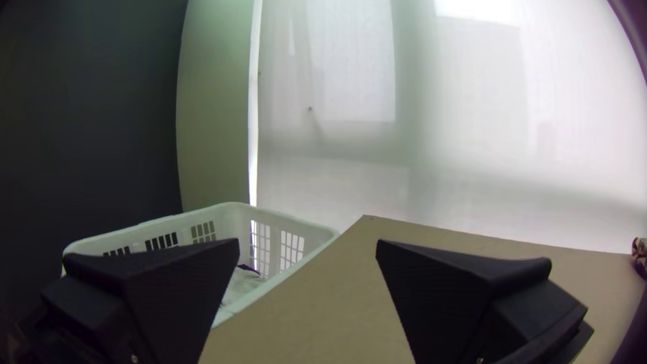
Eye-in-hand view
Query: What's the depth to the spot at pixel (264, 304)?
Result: 10.5 in
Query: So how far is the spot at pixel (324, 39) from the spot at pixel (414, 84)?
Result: 11.5 in
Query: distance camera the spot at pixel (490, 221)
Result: 19.3 in
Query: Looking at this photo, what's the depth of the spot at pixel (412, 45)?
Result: 19.8 in
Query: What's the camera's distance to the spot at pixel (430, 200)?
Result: 22.1 in
